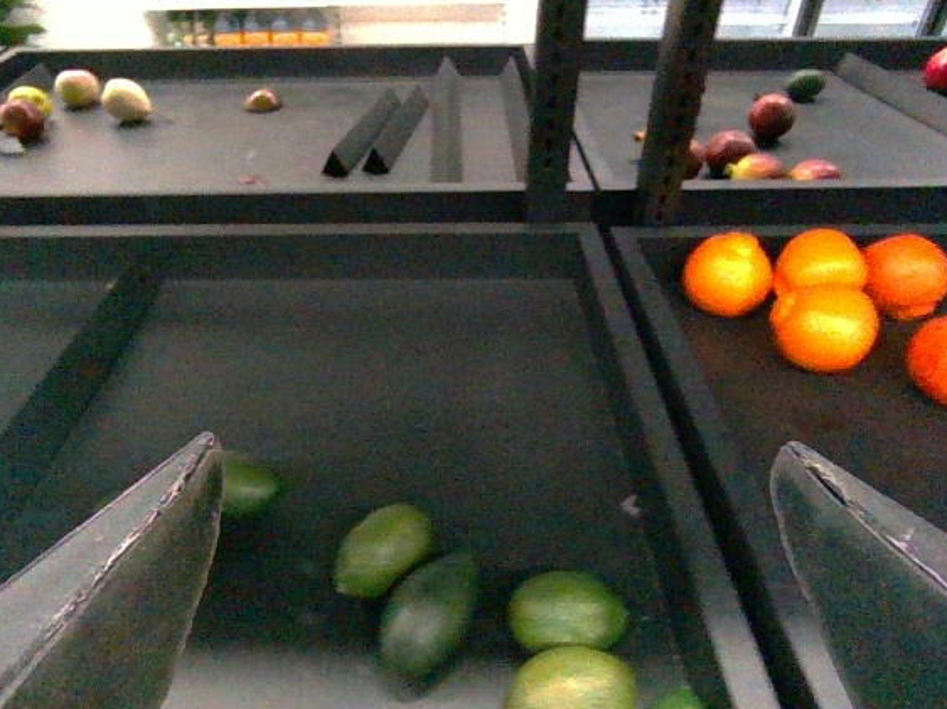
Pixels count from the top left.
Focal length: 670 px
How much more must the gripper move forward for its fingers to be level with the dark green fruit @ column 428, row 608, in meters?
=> Close to 0.218 m.
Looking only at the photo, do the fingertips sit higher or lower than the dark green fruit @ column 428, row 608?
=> The fingertips are higher in the photo.
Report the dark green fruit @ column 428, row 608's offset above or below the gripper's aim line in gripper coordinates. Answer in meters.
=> You'd move 0.334 m down.
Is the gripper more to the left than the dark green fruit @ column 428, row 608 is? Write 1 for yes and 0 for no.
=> 0
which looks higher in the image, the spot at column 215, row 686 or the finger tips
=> The finger tips are higher in the image.
